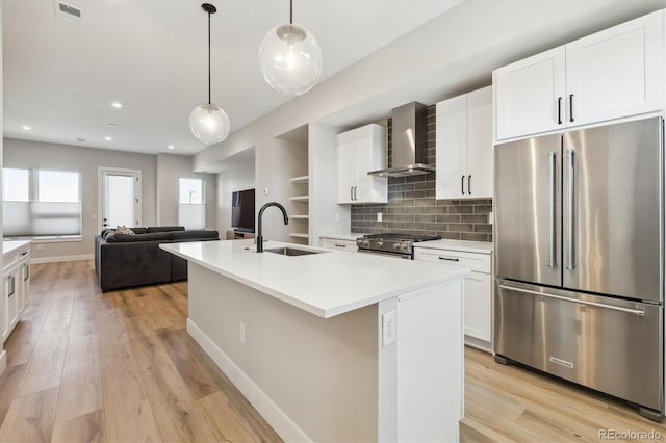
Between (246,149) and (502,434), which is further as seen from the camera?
(246,149)

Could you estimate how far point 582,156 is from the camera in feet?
6.33

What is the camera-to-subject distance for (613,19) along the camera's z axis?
1914mm

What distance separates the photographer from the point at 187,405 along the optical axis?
1.83m

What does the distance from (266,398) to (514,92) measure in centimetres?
267

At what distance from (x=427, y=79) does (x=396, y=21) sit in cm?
55

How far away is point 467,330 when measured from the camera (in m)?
2.63

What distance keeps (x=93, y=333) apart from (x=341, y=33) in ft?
12.2

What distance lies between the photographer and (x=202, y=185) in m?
9.04

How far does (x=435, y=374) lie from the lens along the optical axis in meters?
1.37

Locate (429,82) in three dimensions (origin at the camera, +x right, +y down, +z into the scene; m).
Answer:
(0.89, -1.29, 2.82)

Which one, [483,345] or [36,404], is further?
[483,345]

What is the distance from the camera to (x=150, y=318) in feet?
11.0

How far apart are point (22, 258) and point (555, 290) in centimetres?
480

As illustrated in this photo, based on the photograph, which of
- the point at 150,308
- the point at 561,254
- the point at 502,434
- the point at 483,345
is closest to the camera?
the point at 502,434

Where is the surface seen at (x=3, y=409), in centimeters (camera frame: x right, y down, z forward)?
(-195, 111, 179)

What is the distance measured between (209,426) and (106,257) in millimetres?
3756

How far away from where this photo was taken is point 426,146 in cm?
350

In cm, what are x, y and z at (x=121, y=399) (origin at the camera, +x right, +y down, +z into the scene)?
(-132, 111, 189)

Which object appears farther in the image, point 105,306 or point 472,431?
point 105,306

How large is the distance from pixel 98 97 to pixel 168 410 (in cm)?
447

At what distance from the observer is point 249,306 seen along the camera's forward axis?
1921 millimetres

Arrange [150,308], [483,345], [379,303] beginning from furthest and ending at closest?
[150,308] > [483,345] > [379,303]
